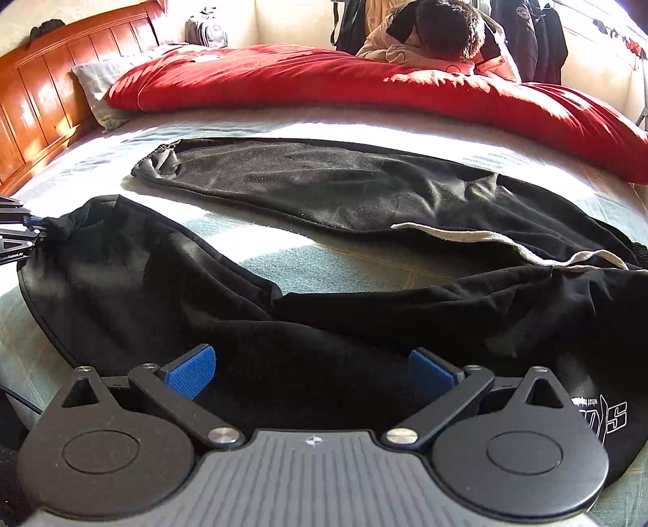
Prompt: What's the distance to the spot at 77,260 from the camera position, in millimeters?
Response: 271 millimeters.

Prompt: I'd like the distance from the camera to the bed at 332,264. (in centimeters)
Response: 28.4 centimeters.

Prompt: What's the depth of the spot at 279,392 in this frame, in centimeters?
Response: 16.8 centimeters.

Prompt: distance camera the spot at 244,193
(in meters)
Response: 0.369 meters.

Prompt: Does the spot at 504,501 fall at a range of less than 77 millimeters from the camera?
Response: Yes.

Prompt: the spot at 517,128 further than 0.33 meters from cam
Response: Yes.

